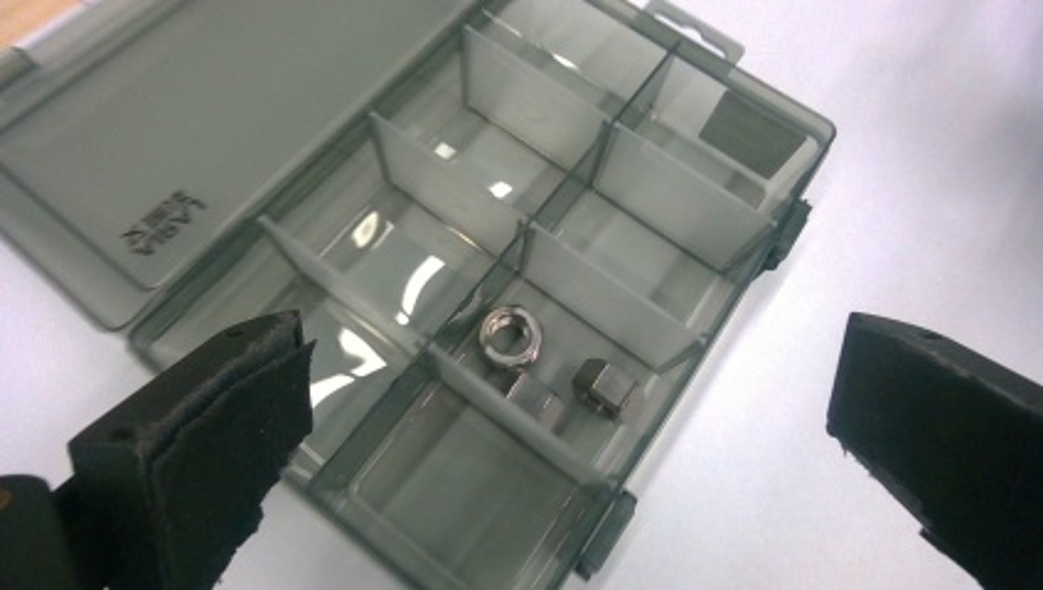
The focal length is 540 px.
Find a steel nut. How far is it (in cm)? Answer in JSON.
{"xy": [606, 387], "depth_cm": 18.0}
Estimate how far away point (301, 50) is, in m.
0.22
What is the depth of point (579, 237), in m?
0.21
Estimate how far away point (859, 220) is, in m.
0.22
